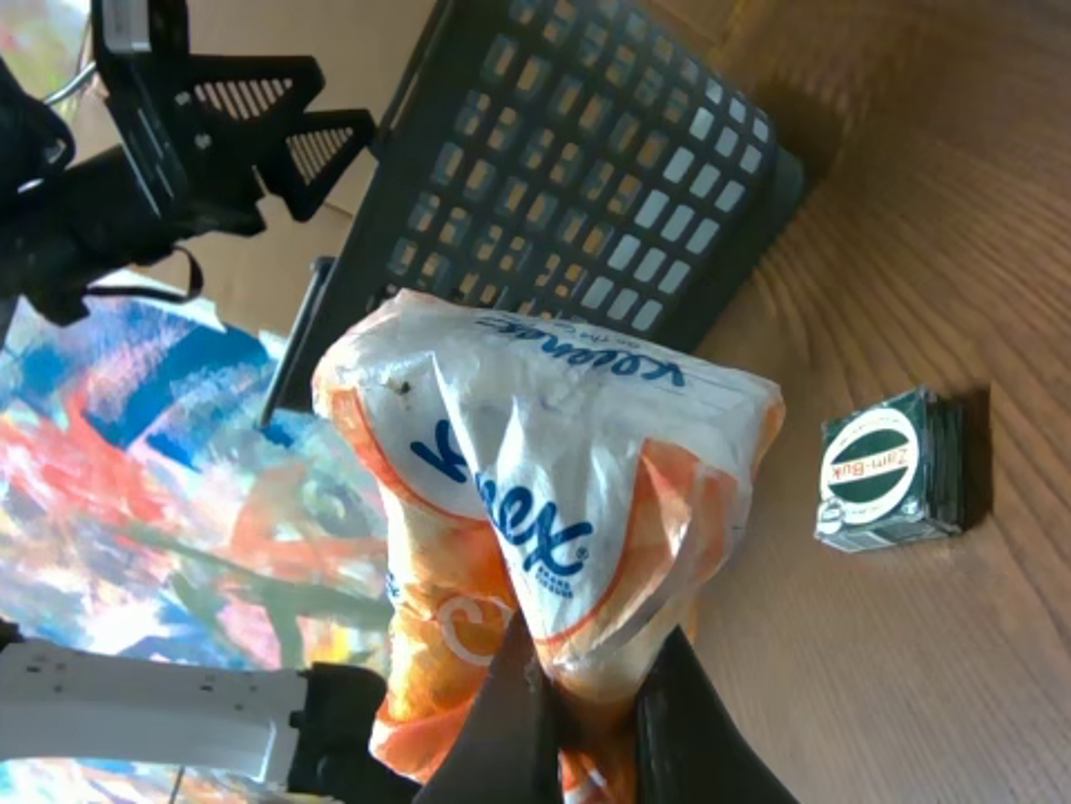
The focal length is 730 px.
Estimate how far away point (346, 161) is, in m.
0.45
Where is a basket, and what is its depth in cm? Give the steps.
Location: (583, 199)
Opposite edges: (378, 171), (714, 315)
Apparent span = sqrt((714 - 378)^2 + (315 - 171)^2) = 366 px
Physical span: about 26.7 cm
Depth = focal length * physical span / apparent span = 730 * 26.7 / 366 = 53.3 cm
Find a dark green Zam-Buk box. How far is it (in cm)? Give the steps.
Location: (889, 501)
Opposite edges: (890, 400), (890, 546)
Apparent span = 546 - 400 = 146 px
Physical span: about 6.5 cm
Depth = focal length * physical span / apparent span = 730 * 6.5 / 146 = 32.5 cm
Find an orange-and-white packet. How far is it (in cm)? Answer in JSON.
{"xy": [558, 443], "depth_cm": 7.7}
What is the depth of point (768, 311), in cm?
50.3
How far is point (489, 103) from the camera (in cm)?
44.2
